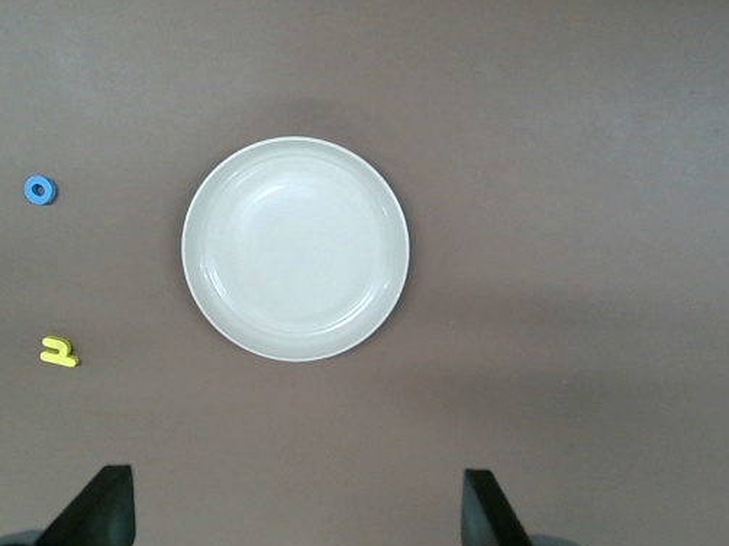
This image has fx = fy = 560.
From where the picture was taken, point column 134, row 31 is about 18 inches away.
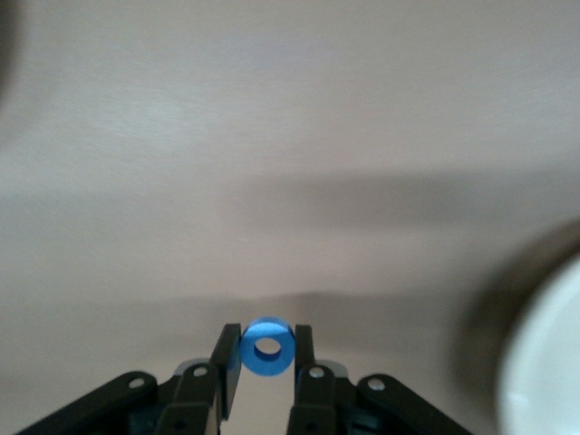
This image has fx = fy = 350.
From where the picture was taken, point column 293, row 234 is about 8 inches away.
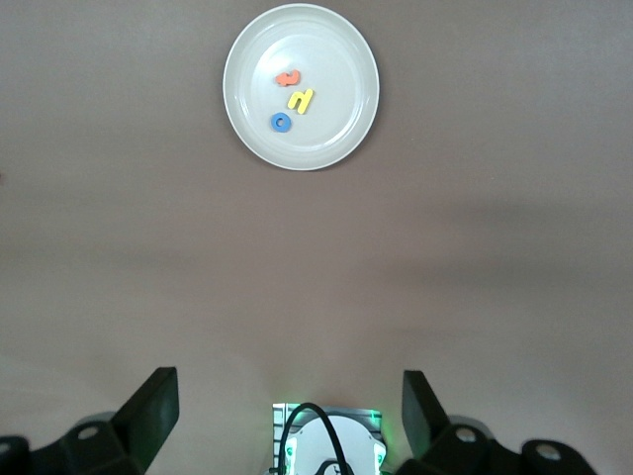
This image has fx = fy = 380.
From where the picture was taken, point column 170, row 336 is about 26 inches away.
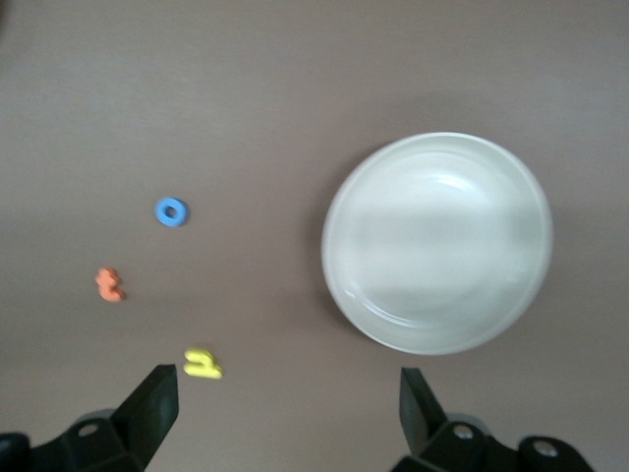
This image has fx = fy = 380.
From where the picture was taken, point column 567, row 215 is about 14 inches away.
